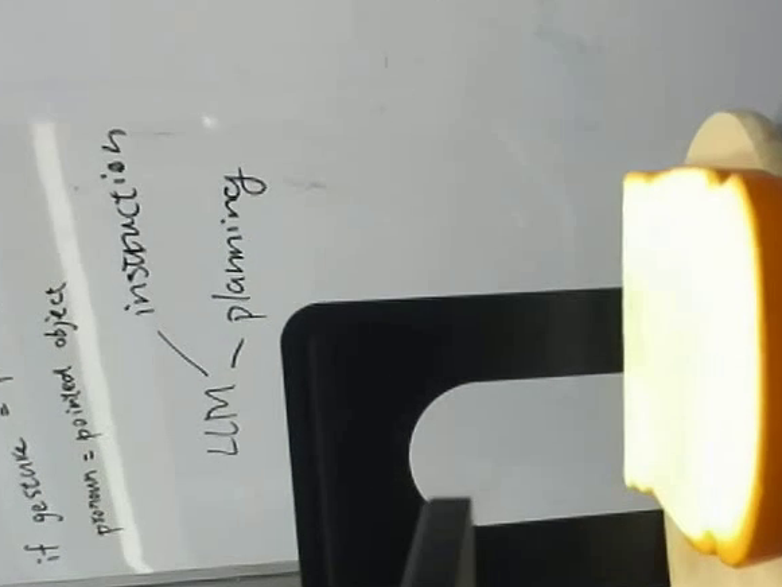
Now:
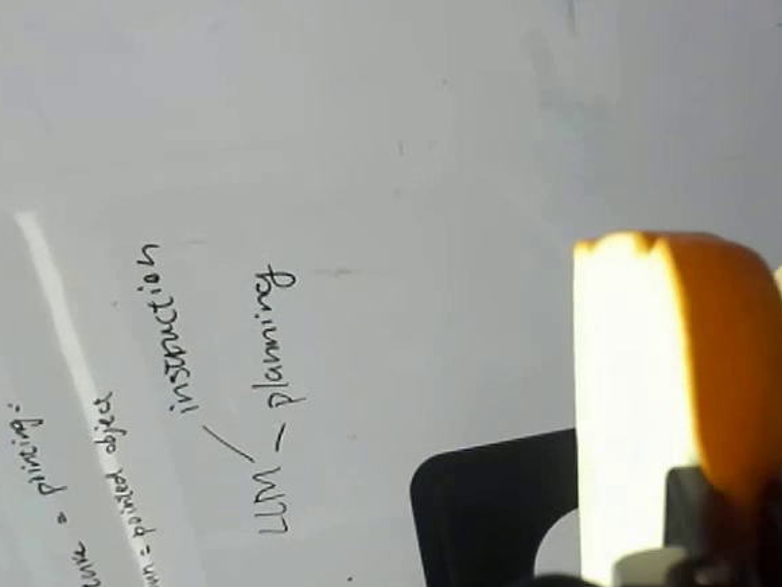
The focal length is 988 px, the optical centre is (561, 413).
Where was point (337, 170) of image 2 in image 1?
[318, 76]
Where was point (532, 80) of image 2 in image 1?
[529, 5]
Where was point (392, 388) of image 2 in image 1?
hidden
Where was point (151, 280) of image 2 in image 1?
[115, 169]
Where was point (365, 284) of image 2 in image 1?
[338, 202]
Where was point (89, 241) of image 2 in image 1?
[53, 119]
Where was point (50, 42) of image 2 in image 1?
out of view
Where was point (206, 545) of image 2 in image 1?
[151, 458]
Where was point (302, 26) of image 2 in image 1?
out of view
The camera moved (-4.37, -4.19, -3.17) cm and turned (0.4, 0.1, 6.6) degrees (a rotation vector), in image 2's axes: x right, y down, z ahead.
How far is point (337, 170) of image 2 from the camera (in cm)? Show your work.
Same point in image 1: (318, 76)
Lens distortion: small
Without the rotation = (318, 76) rotated by (-0.4, -0.1, -6.6) degrees = (280, 114)
Parallax in x = 280 - 337 = -57 px
Pixels from centre = 280 - 561 = -281 px
Depth = (focal length × move right - pixels from centre × move ahead) / parallax = (988 × (-4.37) - (-281) × (-3.17)) / (-57) = (-4317.56 - 890.77) / (-57) = -5208.33 / (-57) = 91.4 cm
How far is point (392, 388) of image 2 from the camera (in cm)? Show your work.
Same point in image 1: hidden, so can't triangulate
Estimated depth ≈ 107.8 cm
